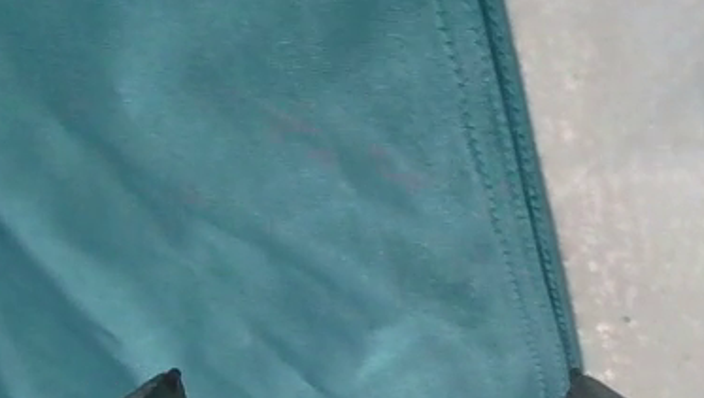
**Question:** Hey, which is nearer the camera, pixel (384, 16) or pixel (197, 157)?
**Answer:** Pretty sure it's pixel (384, 16).

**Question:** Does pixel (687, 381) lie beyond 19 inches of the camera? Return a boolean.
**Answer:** False

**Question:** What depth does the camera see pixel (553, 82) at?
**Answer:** Roughly 6.0 inches from the viewpoint.

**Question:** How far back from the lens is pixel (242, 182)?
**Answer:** That's 7.3 inches.

